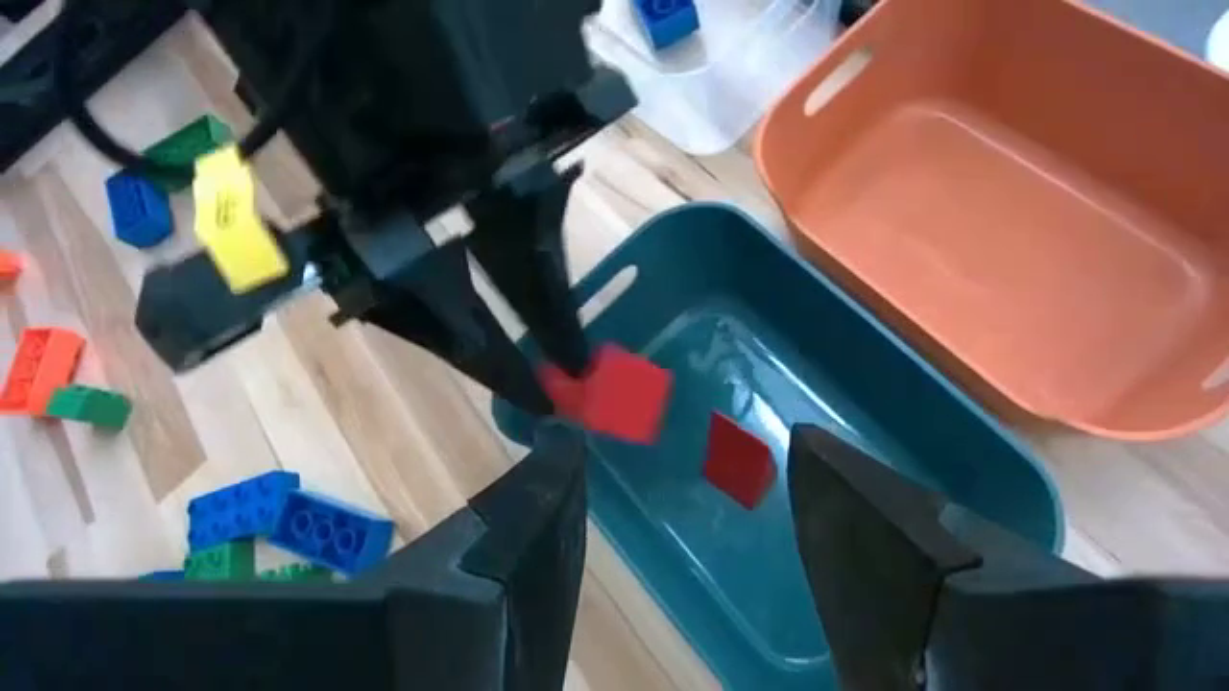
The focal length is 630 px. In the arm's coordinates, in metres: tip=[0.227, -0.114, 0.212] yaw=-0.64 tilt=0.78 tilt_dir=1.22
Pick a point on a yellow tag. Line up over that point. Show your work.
Yellow tag: at (227, 196)
Where the gripper would land: (767, 549)
Gap right in the image ≈ -0.113 m
Gap up in the image ≈ 0.070 m
Image right, in the arm's axes = (cos(yaw), sin(yaw)) = (cos(-0.64), sin(-0.64)) = (0.802, -0.597)
Image up, in the arm's axes = (-sin(yaw), cos(yaw)) = (0.597, 0.802)
Move = gap right * image right + gap up * image up = -0.113 * (0.802, -0.597) + 0.070 * (0.597, 0.802) = (-0.049, 0.124) m
Target = tip + move = (0.227, -0.114) + (-0.049, 0.124) = (0.178, 0.010) m
Distance to move = sqrt((-0.049)^2 + 0.124^2) = 0.133 m
Lined up before the move (within 0.02 m)? 0.133 >= 0.02, so no
